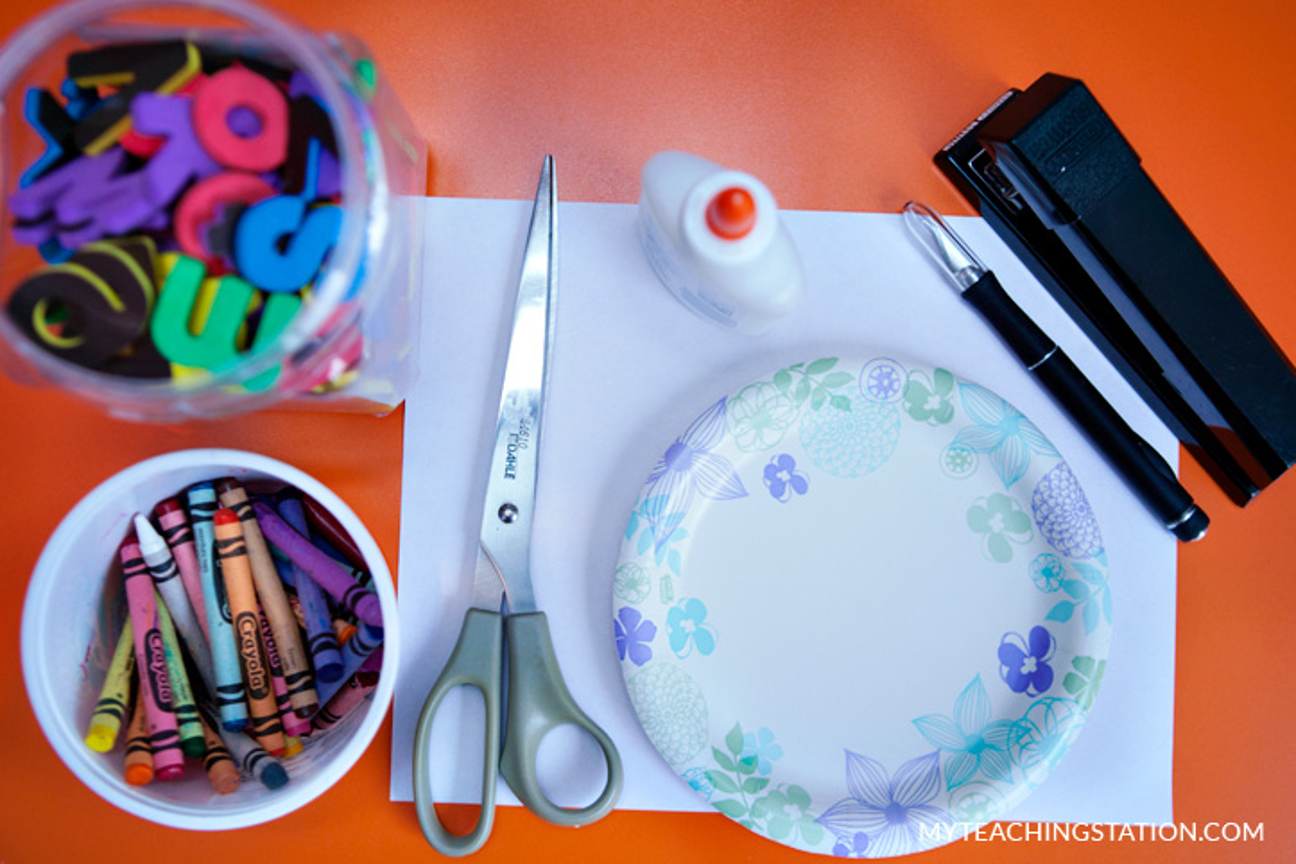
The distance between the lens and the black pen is 41 centimeters.
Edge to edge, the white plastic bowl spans 12 centimeters.
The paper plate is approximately 18 centimeters in width.
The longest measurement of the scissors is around 25 centimeters.
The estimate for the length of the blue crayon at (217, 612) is 8 centimeters.
